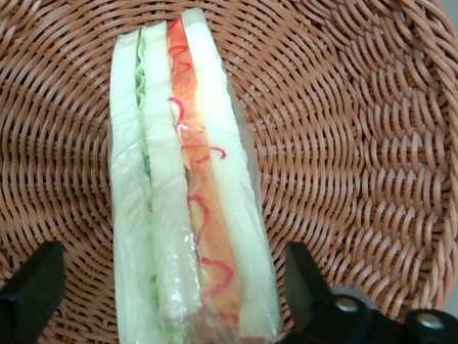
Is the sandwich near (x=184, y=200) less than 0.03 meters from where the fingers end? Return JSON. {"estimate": false}
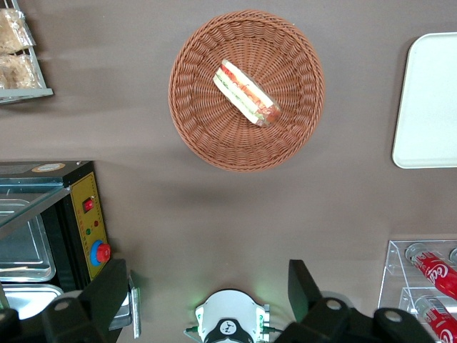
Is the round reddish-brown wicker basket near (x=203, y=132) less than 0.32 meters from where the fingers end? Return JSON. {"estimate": false}
